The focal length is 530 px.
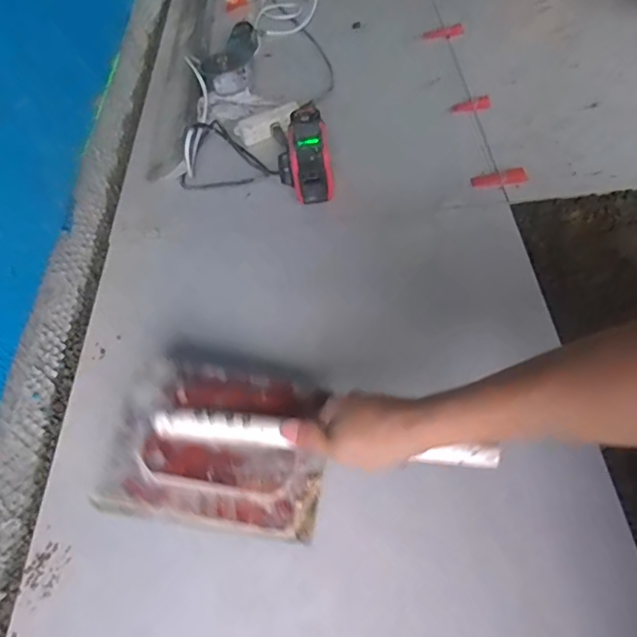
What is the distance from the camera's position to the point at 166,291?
808mm

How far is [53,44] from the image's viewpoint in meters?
0.78

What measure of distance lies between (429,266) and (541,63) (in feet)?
1.59

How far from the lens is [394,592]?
0.55 metres

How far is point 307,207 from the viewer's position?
0.84 metres

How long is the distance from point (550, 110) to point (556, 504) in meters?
0.69

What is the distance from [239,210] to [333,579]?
56.2 cm

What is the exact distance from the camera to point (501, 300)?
2.576ft

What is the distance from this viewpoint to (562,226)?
0.79m

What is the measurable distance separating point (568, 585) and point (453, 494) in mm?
136

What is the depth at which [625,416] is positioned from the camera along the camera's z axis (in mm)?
380

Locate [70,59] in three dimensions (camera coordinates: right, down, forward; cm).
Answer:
(-38.7, -40.3, 82.0)

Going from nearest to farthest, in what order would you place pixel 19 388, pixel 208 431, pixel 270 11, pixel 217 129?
pixel 208 431 < pixel 19 388 < pixel 217 129 < pixel 270 11

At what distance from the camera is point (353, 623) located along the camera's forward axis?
53.0 cm

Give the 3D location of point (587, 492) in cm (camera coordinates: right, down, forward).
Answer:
(28.3, 18.3, 55.2)

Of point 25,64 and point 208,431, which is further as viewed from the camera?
point 25,64

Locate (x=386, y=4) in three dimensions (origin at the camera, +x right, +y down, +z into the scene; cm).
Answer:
(15.4, -70.9, 118.7)

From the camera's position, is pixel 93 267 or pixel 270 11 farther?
pixel 270 11

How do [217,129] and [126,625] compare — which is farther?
[217,129]

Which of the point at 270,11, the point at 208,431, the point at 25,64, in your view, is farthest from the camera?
the point at 270,11

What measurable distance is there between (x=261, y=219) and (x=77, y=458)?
1.432 ft

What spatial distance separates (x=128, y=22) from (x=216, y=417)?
0.91m

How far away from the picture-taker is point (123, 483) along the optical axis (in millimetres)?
502
